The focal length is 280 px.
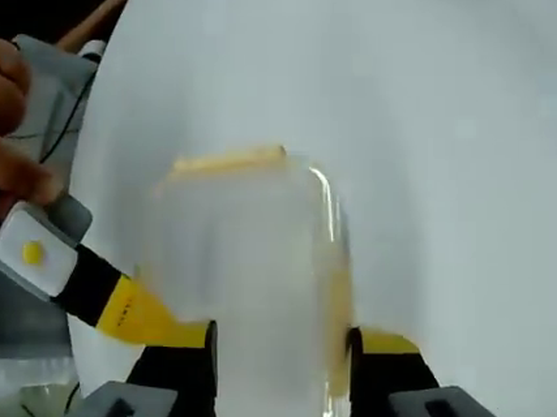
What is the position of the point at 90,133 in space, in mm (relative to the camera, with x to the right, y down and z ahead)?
(-245, -97, 291)

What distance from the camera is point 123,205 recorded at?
0.248 meters

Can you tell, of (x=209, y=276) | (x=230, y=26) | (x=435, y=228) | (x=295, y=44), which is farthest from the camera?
(x=230, y=26)

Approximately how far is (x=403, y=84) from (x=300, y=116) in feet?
0.313

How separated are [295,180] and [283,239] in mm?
45

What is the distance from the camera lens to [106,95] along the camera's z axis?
0.982 feet

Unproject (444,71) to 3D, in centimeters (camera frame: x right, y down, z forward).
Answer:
(15.0, -12.4, 19.4)

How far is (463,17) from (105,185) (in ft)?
1.455

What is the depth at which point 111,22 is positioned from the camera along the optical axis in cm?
54.4

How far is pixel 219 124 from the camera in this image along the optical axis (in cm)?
23.6

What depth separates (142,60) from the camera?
0.294 metres

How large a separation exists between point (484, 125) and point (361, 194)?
12.8cm

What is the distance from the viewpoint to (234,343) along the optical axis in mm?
194

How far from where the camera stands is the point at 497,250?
158mm

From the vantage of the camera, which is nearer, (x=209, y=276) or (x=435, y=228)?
(x=435, y=228)

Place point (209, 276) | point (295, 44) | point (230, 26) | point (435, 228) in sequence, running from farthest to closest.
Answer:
point (230, 26) → point (295, 44) → point (209, 276) → point (435, 228)

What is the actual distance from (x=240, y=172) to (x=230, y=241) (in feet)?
0.184

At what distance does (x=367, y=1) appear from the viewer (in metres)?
0.229

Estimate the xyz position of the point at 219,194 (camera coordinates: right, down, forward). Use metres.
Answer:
(-0.048, -0.011, 0.222)

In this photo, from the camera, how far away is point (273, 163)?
215 millimetres

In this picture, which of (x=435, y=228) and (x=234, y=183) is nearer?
(x=435, y=228)

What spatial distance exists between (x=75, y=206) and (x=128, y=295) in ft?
0.137

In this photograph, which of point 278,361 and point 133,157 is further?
point 133,157
